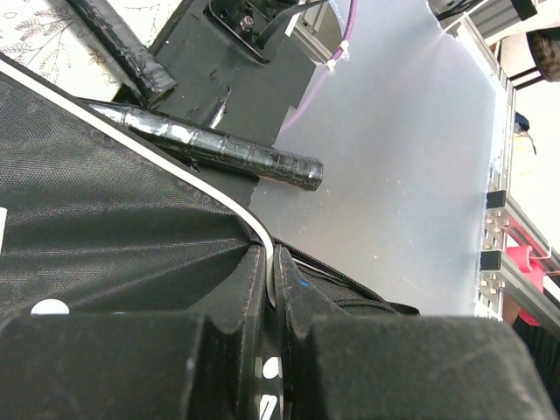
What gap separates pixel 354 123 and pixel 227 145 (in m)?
0.18

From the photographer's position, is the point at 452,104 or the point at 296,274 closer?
the point at 296,274

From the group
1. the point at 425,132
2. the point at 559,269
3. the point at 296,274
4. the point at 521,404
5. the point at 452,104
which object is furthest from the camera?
the point at 559,269

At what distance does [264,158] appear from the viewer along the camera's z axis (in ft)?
0.89

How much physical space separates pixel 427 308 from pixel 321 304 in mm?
374

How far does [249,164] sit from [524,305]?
54.3cm

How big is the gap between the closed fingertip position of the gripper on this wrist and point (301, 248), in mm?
159

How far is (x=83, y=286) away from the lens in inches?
5.86

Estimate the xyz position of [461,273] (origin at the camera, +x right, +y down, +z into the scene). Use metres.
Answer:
(0.258, 0.082, 0.466)

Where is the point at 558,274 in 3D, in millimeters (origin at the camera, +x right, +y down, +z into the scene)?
(539, 115, 640)

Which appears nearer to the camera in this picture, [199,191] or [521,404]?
[521,404]

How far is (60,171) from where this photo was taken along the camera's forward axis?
12.9 cm

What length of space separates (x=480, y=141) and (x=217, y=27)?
0.48m

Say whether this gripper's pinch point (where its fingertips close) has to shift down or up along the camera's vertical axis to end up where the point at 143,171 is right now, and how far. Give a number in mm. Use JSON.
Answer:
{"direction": "up", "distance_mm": 35}

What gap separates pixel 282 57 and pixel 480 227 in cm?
40.3

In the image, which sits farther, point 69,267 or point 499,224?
point 499,224

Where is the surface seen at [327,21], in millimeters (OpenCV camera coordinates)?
(60, -211, 375)

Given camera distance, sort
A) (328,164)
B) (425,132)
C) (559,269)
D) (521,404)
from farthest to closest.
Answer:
(559,269)
(425,132)
(328,164)
(521,404)

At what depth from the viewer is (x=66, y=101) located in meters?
0.13

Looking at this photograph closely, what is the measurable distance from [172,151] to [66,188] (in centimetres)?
11.1

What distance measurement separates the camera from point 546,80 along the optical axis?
1.34m

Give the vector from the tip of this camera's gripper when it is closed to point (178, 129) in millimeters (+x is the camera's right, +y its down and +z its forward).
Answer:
(-63, -75, 81)

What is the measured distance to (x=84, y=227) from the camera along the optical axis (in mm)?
137

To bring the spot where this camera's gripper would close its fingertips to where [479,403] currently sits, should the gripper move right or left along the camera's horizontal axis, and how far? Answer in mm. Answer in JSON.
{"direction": "right", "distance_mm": 19}

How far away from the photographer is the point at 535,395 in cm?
3.0

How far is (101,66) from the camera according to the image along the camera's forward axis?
0.23 m

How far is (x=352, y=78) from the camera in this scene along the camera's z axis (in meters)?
0.39
